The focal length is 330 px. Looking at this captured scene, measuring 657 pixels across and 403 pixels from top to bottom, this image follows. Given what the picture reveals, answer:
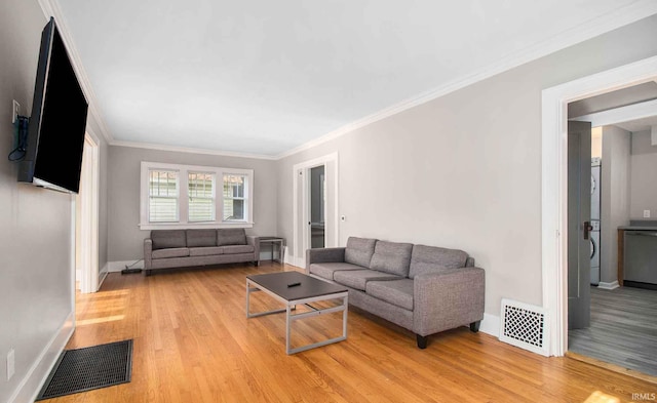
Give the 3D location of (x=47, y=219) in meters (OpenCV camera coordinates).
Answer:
(-2.02, 0.13, 2.36)

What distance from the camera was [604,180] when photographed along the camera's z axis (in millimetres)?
5023

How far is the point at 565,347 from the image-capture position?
266cm

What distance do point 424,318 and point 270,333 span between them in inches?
56.2

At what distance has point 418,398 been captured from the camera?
6.72 ft

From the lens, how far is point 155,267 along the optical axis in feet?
19.3

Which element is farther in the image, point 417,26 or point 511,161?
point 511,161

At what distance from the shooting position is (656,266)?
185 inches

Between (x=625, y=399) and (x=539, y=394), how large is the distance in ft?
1.59

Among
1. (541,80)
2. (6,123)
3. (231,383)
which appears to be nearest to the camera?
(6,123)

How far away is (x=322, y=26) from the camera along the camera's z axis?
94.6 inches

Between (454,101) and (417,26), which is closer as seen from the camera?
(417,26)

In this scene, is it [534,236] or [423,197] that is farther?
[423,197]

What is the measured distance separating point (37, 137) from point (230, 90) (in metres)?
2.32

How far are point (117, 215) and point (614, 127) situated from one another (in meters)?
8.65

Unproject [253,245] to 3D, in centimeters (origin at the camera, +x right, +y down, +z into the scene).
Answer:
(-157, 92, 684)

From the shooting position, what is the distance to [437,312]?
9.27 ft

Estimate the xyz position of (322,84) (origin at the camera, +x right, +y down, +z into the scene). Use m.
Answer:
(-0.06, -1.26, 3.53)

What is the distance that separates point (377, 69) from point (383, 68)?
0.06m

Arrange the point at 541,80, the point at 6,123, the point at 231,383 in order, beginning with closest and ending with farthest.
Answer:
1. the point at 6,123
2. the point at 231,383
3. the point at 541,80

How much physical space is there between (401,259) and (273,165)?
494cm

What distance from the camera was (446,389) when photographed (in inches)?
84.9

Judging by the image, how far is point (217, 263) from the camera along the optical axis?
6418 millimetres
